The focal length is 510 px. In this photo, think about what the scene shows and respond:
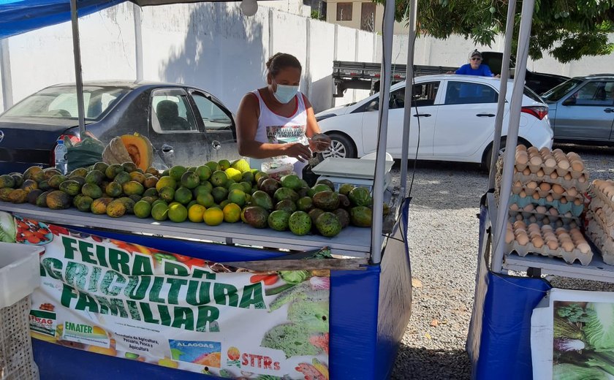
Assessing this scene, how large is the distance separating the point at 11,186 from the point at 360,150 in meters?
6.74

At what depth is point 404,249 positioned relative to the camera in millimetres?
3131

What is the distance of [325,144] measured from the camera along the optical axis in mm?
3385

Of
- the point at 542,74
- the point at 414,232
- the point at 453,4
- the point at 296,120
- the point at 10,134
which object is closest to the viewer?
the point at 296,120

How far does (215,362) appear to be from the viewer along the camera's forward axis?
2395 mm

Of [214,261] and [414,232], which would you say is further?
[414,232]

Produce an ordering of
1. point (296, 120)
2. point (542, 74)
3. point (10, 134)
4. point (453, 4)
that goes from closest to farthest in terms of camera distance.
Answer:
point (296, 120)
point (10, 134)
point (453, 4)
point (542, 74)

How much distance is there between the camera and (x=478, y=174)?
29.6ft

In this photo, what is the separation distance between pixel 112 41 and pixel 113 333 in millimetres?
7409

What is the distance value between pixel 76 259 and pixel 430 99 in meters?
7.22

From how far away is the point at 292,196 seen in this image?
98.7 inches

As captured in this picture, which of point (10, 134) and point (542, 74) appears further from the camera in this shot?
point (542, 74)

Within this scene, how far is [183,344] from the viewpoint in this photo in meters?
2.42

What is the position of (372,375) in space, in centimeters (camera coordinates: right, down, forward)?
(29, 83, 225)

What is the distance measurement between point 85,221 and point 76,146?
1034 mm

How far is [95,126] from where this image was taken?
4.85 m

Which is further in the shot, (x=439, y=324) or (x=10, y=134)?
(x=10, y=134)

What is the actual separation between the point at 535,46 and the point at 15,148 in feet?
39.8

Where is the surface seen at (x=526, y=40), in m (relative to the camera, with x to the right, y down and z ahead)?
(0.87, -0.59, 2.02)

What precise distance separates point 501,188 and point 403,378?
4.89ft

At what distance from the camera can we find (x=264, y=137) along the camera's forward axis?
3.48 metres

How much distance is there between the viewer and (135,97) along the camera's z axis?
212 inches

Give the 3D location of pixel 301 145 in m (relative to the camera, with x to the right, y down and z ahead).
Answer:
(-0.03, -0.28, 3.15)
